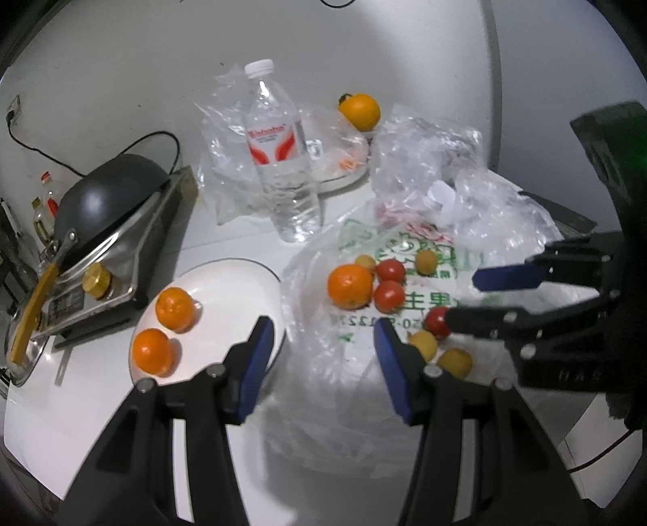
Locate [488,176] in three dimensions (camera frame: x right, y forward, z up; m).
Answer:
(0.210, 0.248, 0.107)

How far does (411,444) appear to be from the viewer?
4.86 inches

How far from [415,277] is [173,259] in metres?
0.350

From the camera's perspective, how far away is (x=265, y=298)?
0.235 metres

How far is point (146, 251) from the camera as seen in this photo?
0.281m

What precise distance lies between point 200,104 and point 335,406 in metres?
0.389

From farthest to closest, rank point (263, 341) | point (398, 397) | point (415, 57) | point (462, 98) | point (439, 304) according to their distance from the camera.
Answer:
point (462, 98) → point (415, 57) → point (439, 304) → point (263, 341) → point (398, 397)

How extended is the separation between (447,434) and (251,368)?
69 mm

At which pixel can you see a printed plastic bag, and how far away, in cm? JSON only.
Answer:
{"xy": [364, 324], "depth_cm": 21.1}

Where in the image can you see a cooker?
(109, 211)

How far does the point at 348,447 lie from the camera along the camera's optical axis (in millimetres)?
131

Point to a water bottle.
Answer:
[283, 162]

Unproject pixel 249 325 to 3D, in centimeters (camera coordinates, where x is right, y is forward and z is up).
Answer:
(-6.8, 22.2, -6.0)

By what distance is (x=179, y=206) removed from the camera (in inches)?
20.30

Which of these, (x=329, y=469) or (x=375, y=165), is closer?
(x=329, y=469)

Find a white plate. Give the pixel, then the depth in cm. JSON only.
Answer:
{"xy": [239, 283], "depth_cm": 25.3}

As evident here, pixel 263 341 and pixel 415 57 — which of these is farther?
pixel 415 57

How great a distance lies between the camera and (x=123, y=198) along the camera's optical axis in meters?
0.308

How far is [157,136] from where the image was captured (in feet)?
1.490

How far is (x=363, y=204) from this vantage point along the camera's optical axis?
0.263m

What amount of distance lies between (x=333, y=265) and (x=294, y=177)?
0.355 ft
